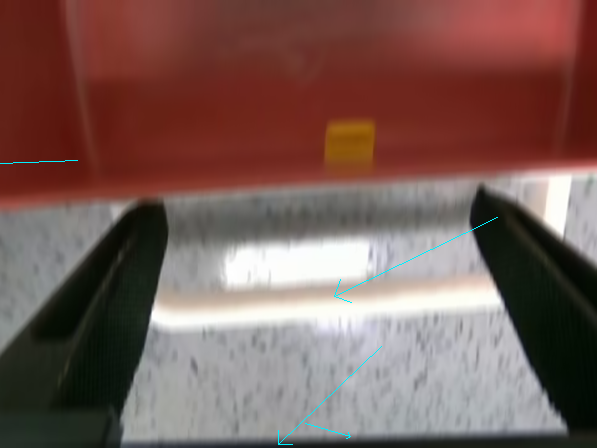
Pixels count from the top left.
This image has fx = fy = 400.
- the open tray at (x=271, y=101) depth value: 156 mm
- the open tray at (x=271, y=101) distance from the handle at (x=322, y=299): 88 mm
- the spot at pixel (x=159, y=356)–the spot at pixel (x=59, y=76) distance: 129 mm
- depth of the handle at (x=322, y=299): 181 mm
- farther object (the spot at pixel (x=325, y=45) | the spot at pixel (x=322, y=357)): The spot at pixel (x=322, y=357)
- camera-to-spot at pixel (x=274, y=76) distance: 154 mm
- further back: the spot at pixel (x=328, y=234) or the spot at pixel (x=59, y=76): The spot at pixel (x=328, y=234)
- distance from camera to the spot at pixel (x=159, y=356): 193 mm
